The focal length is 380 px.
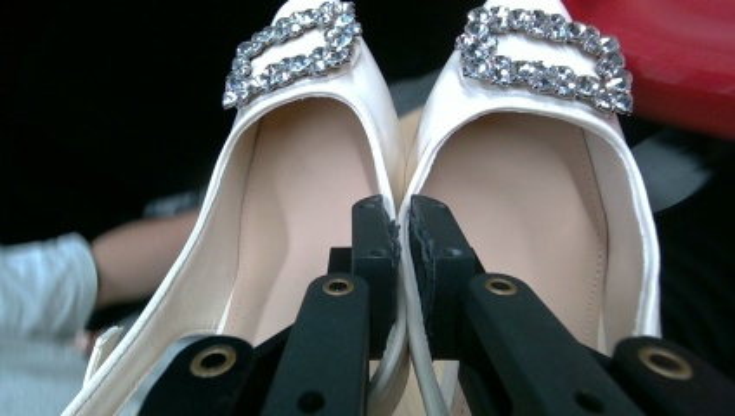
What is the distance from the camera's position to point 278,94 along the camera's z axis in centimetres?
15.3

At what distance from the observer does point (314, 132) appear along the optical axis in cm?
17.6

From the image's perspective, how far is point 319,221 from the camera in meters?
0.18

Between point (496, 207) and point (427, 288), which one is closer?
point (427, 288)

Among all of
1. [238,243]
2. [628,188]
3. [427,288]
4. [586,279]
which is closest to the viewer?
[427,288]

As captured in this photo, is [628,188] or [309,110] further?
[309,110]

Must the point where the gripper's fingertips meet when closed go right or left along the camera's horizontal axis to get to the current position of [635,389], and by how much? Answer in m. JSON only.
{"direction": "right", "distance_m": 0.030}

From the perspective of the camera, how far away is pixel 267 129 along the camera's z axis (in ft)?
0.58

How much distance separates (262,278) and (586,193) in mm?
150

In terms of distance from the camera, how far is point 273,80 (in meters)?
0.15

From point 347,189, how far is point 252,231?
5.0cm

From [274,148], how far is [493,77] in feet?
0.33

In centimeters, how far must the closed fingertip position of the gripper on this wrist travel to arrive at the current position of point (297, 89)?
7.5

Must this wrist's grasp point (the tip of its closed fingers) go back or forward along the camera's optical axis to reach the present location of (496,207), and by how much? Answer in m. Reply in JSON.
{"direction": "forward", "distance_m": 0.056}

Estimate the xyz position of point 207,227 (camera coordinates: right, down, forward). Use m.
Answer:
(-0.064, 0.008, 0.152)

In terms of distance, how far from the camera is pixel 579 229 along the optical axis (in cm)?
16.0

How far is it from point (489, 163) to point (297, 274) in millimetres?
102

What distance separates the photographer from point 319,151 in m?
0.18

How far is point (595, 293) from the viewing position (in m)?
0.16

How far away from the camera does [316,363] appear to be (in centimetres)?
5.4

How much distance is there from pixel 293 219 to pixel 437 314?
0.11 meters

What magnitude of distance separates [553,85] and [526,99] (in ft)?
0.03

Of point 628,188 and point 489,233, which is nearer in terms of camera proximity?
point 628,188

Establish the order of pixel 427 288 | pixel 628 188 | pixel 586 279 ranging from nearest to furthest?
pixel 427 288 → pixel 628 188 → pixel 586 279

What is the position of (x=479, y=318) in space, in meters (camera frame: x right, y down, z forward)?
(0.020, 0.019, 0.066)

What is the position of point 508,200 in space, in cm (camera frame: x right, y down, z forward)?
(6.3, -0.3, 16.8)

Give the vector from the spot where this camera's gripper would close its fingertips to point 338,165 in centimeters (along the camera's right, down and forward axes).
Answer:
(-2.2, -2.6, 6.3)
